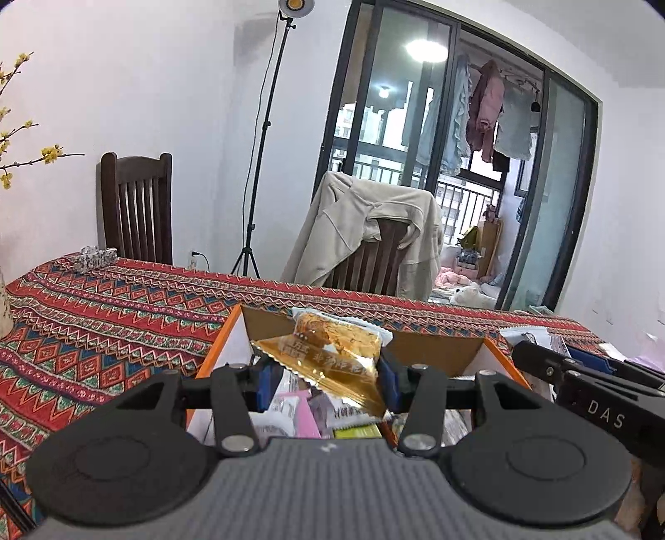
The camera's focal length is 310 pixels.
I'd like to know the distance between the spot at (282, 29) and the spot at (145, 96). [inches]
41.1 inches
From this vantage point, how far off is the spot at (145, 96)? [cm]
70.2 centimeters
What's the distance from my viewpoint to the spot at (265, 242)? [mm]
1764 millimeters
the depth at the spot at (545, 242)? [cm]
221.0 centimeters
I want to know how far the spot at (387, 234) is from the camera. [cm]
116.0 centimeters
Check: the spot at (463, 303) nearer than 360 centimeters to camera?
yep
